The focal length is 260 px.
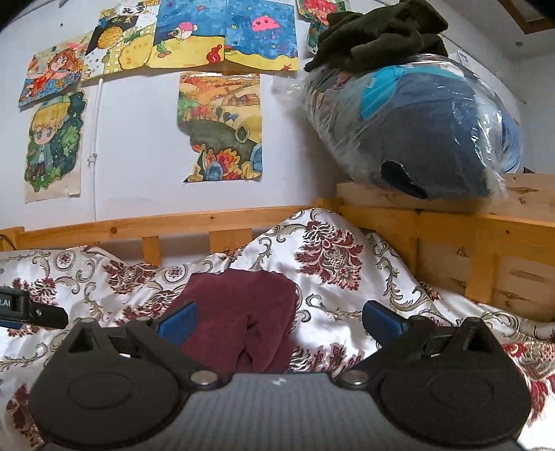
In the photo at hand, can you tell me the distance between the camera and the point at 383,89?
41.9 centimetres

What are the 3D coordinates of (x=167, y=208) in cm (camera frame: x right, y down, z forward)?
(-33.3, -9.3, 69.8)

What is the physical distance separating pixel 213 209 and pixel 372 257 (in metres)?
0.467

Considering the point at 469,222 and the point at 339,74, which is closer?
the point at 469,222

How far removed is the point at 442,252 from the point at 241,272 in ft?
1.311

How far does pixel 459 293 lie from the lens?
1.255ft

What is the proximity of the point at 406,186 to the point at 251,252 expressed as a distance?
371 mm

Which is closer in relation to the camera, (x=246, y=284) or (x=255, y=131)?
(x=246, y=284)

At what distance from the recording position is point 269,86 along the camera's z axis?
0.733 m

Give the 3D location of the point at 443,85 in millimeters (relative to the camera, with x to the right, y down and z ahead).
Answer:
(271, -259, 307)

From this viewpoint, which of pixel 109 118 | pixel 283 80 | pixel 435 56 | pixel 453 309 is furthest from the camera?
pixel 283 80

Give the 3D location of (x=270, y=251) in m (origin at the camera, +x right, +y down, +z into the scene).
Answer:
(-0.025, 0.025, 0.584)

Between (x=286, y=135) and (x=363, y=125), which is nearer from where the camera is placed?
(x=363, y=125)

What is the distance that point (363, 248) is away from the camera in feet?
1.818

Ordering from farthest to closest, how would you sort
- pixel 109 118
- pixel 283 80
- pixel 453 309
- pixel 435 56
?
pixel 283 80, pixel 109 118, pixel 435 56, pixel 453 309

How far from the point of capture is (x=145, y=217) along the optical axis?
0.621 meters

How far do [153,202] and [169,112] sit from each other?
28.0 centimetres

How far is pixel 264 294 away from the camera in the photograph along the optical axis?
41.7 cm

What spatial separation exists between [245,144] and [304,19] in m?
0.606

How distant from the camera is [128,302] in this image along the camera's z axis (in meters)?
0.455

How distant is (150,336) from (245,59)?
87.8 centimetres

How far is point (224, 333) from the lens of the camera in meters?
0.312

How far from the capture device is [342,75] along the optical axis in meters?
0.527
